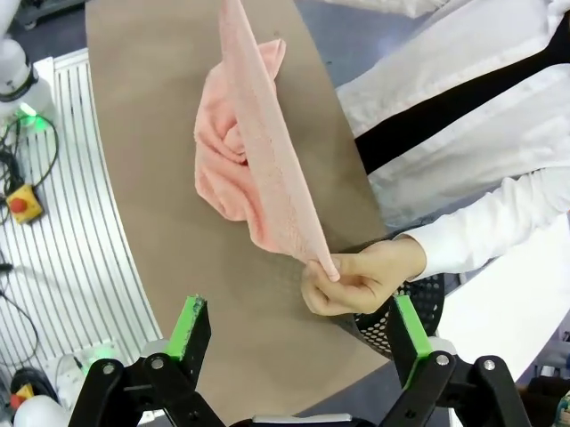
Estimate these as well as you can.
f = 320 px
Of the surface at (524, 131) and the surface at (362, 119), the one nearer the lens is the surface at (524, 131).
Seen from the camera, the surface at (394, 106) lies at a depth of 66 centimetres.
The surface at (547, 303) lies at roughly 111 centimetres from the camera.
